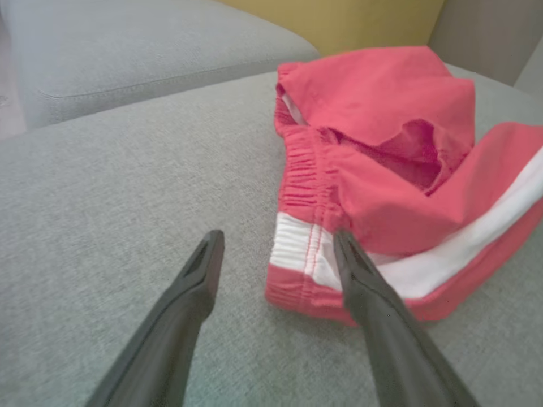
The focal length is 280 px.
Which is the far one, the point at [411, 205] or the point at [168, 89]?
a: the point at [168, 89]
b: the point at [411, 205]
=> a: the point at [168, 89]
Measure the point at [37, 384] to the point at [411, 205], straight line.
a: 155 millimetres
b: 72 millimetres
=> a: 155 millimetres
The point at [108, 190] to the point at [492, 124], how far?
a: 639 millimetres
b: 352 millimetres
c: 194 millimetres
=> b: 352 millimetres
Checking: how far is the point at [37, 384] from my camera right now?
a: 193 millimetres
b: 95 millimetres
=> b: 95 millimetres
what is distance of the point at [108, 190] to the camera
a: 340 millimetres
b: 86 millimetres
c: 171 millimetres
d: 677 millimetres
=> c: 171 millimetres
